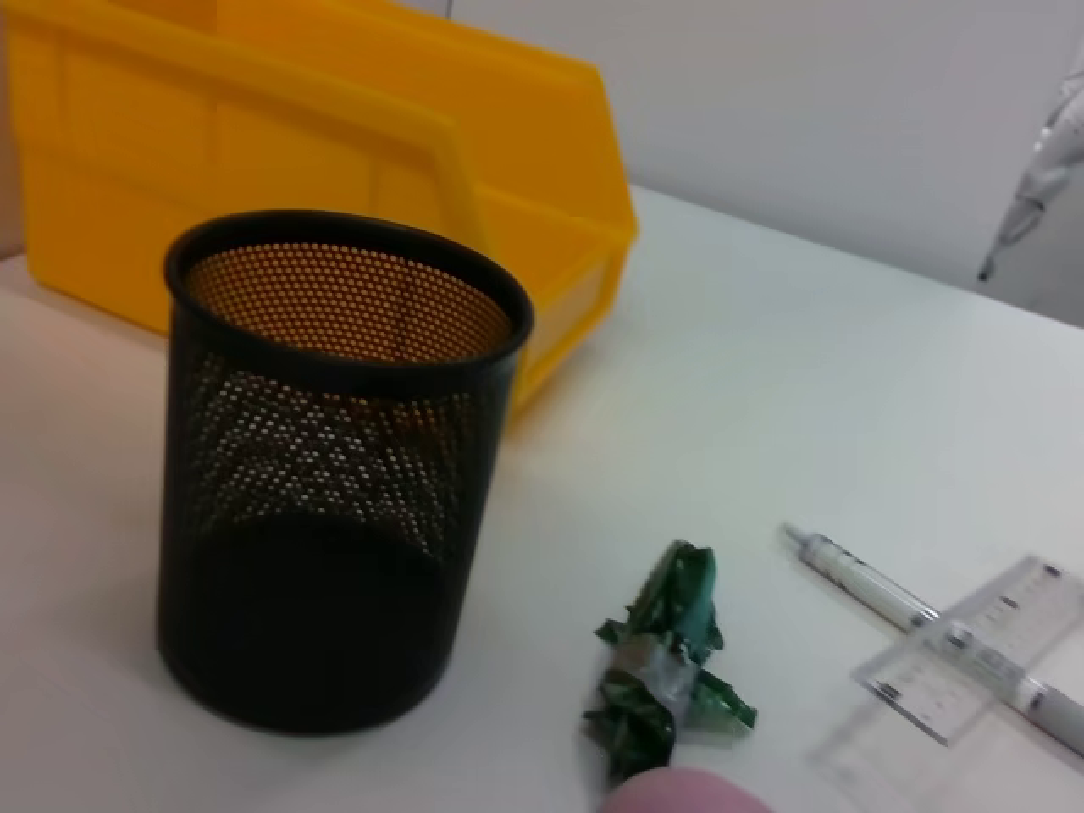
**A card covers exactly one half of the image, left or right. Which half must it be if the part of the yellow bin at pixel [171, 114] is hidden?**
left

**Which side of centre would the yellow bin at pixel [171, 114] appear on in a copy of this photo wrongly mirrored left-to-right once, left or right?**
right

